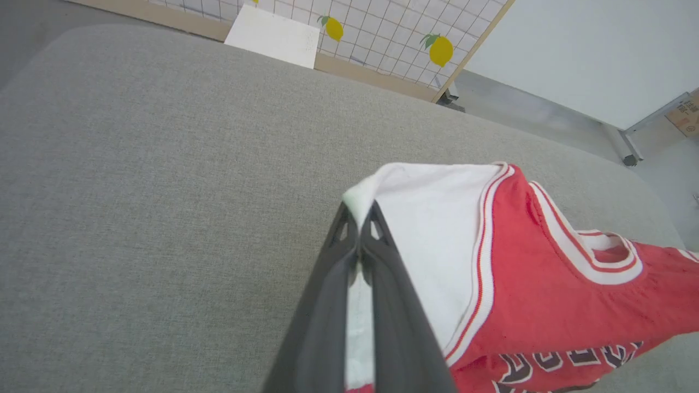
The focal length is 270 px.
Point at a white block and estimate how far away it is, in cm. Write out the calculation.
Location: (273, 35)
Endpoints: (234, 23), (316, 47)
Size in the image = √((316 − 234)² + (47 − 23)²) = 85 px
Actual size ≈ 22.0 cm
Distance from the camera = focal length × actual size ÷ size in the image = 270 × 22.0 ÷ 85 = 69.9 cm
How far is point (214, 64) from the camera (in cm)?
31.0
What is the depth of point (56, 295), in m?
0.172
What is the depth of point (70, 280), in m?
0.178
